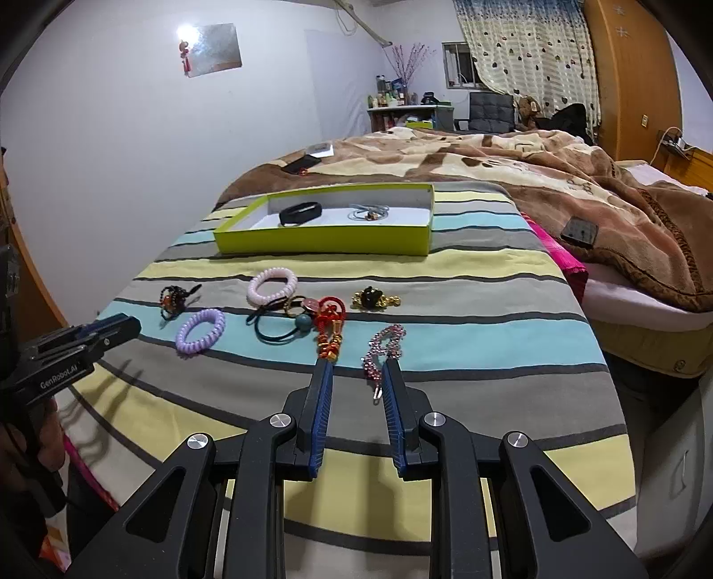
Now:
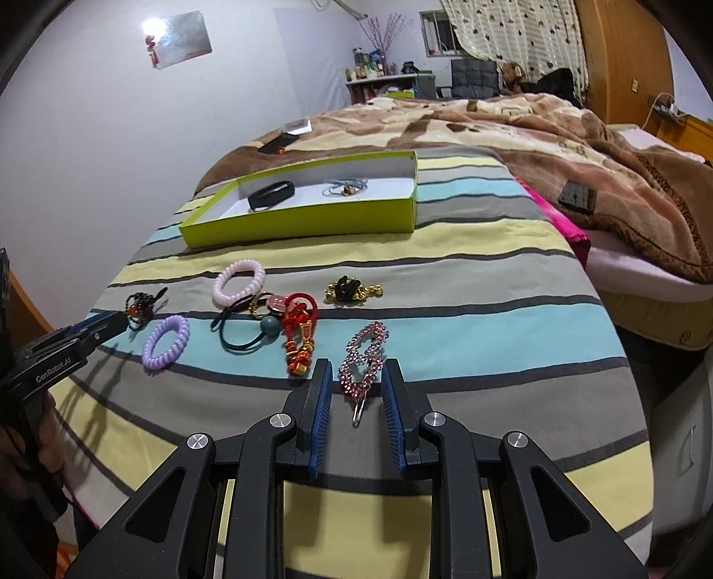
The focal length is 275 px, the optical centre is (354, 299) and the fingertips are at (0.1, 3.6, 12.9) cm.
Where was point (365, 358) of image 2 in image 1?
[386, 350]
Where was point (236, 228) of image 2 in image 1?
[267, 239]
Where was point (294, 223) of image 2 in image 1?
[322, 240]
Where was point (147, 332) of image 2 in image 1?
[180, 321]
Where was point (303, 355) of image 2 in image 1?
[334, 345]
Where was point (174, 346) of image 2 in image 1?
[211, 334]
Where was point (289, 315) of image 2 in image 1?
[322, 314]
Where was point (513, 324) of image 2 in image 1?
[510, 333]
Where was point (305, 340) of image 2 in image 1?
[336, 334]
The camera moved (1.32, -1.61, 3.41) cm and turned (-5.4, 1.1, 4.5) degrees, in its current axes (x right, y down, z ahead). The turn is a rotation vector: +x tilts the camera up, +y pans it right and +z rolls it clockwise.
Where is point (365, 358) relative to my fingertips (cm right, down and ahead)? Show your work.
Same point in image 1: (386, 350)
Lens distortion: small
Without the rotation = (386, 350) rotated by (5.4, -1.1, -4.5) degrees = (383, 321)
Shift in y = 321 − 358 = -37 px
Pixels from centre = 321 − 299 = 22 px
Depth = (focal length × move down − pixels from centre × move ahead) / shift = (275 × (-1.61) − 22 × 3.41) / (-37) = (-442.75 − 75.02) / (-37) = -517.77 / (-37) = 14.0 cm
Right of the camera = (x − centre x) × depth / focal length = (365 − 354) × 14.0 / 275 = 0.6 cm
Down from the camera = (y − centre y) × depth / focal length = (358 − 299) × 14.0 / 275 = 3.0 cm
From the fingertips = (right, down, depth) − fingertips = (0.6, 3.0, 14.0) − (0.1, 3.6, 12.9) = (0.5, -0.6, 1.1) cm
Is that point where the fingertips would close? maybe
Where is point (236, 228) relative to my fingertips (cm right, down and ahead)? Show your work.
Same point in image 1: (267, 239)
Lens distortion: too large to triangulate
Depth ≈ 26.3 cm
Right of the camera ≈ -12.4 cm
Down from the camera ≈ -7.5 cm
From the fingertips = (right, down, depth) − fingertips = (-12.4, -7.5, 26.3) − (0.1, 3.6, 12.9) = (-12.5, -11.1, 13.4) cm
Is that point where the fingertips would close? no
